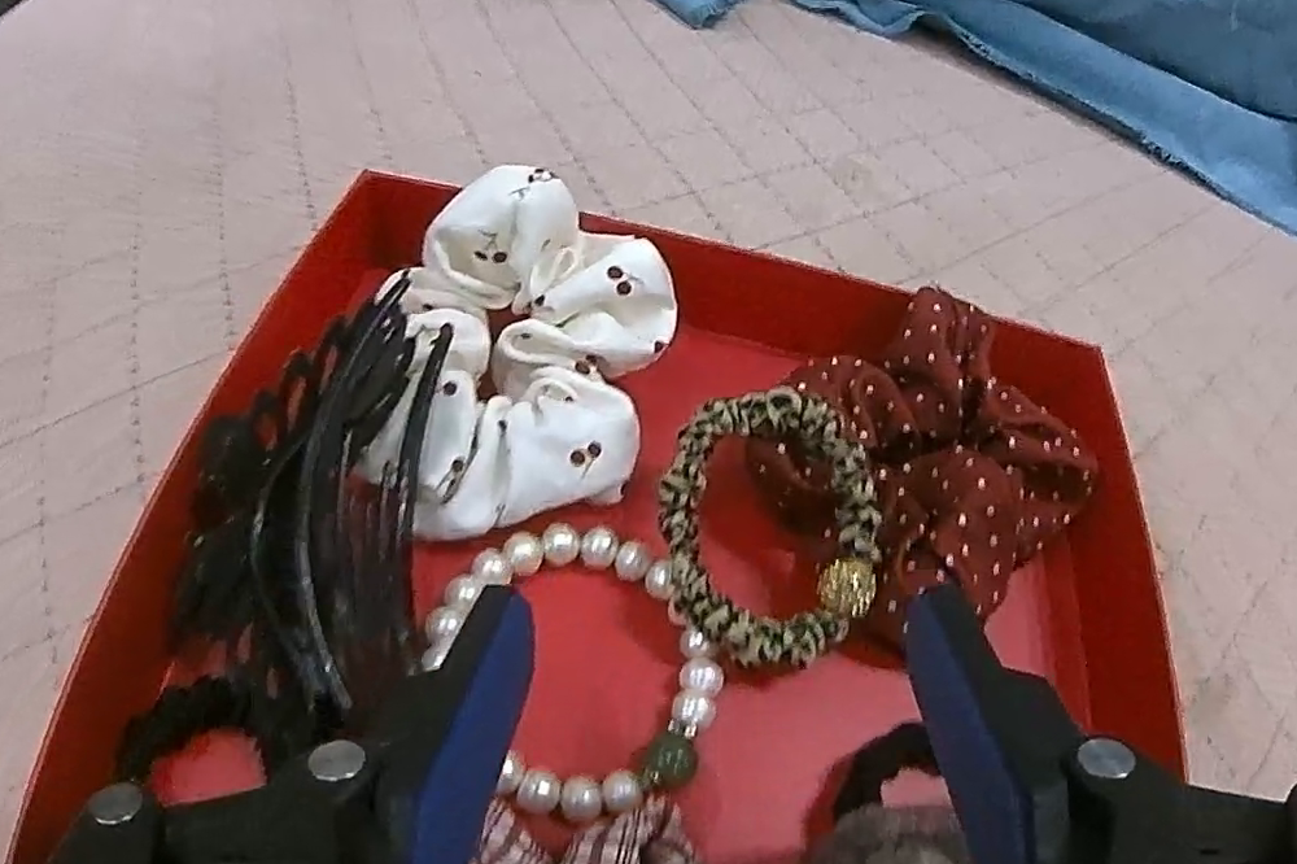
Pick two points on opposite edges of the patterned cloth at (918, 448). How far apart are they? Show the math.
Real size: about 7.1 cm
Endpoints: (860, 359), (1007, 585)
Size in pixels = sqrt((1007 - 860)^2 + (585 - 359)^2) = 270 px
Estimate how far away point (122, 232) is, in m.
0.226
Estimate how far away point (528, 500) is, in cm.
17.7
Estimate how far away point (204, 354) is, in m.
0.203
